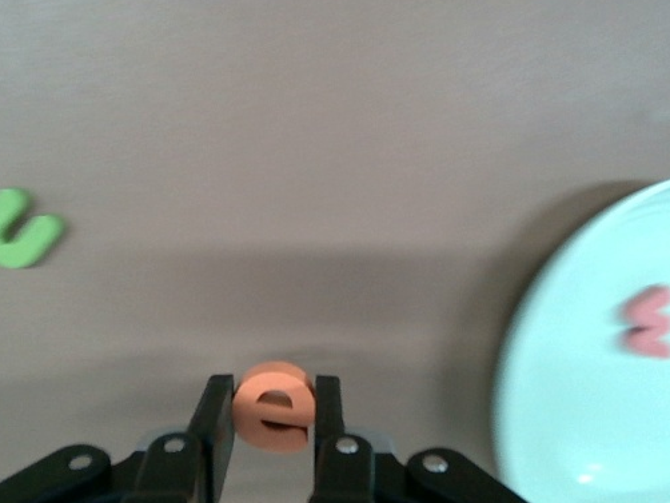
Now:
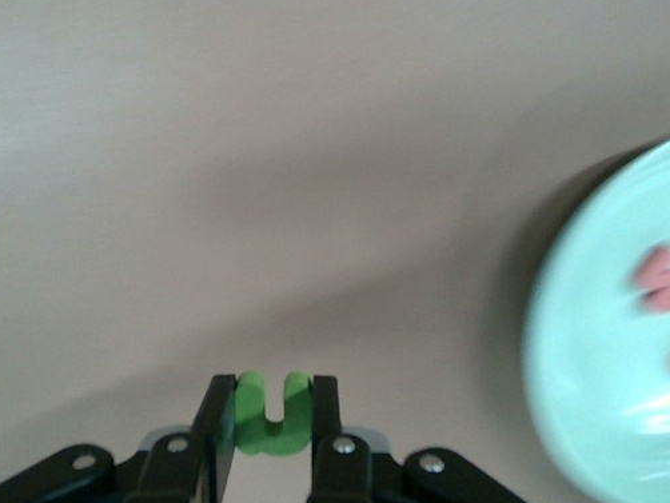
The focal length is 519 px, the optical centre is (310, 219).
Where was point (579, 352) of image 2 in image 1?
[553, 368]
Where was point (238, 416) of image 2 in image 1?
moved
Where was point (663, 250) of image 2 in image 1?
[660, 291]
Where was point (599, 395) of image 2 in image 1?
[557, 423]
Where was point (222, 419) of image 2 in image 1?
on the gripper
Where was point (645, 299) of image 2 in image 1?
[626, 336]
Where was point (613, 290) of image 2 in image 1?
[602, 313]
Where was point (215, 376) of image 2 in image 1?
on the gripper
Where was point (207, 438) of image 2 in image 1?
on the gripper
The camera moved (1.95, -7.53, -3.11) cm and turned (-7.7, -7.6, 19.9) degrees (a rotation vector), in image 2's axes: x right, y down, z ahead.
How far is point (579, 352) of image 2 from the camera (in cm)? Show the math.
Same point in image 1: (553, 368)
Lens distortion: small
With the camera's turn undone = (553, 368) rotated by (7.7, 7.6, -19.9) degrees = (664, 197)
Shift in y = 197 - 352 = -155 px
Pixels from centre = 197 - 219 = -22 px
Depth = (focal length * move down - pixels from centre * move ahead) / shift = (519 * (-7.53) - (-22) * (-3.11)) / (-155) = (-3908.07 - 68.42) / (-155) = -3976.49 / (-155) = 25.7 cm
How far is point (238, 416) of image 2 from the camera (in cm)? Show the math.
Same point in image 1: it moved, so can't triangulate
Depth ≈ 14.8 cm
